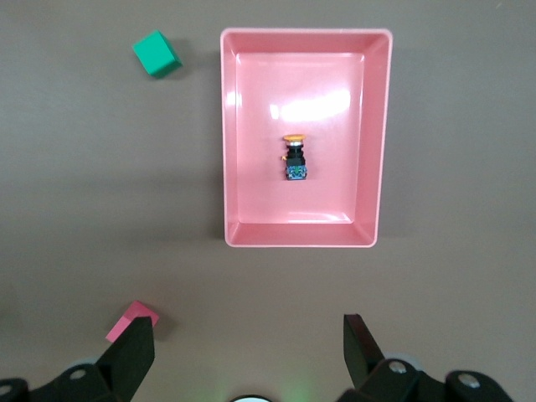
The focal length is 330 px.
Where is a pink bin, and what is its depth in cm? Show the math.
Location: (313, 83)
Edges: (306, 29), (306, 246)
Size in pixels = 246 - 29 = 217 px
Actual size ≈ 33.0 cm
Distance = focal length × actual size / size in pixels = 330 × 33.0 / 217 = 50.2 cm
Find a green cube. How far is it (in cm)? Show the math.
Location: (155, 52)
Edges: (142, 64), (172, 46)
Size in pixels = √((172 - 142)² + (64 - 46)²) = 35 px
Actual size ≈ 5.4 cm
Distance = focal length × actual size / size in pixels = 330 × 5.4 / 35 = 50.9 cm
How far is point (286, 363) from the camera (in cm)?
67.8
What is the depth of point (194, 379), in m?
0.690
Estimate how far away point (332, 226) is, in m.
0.599
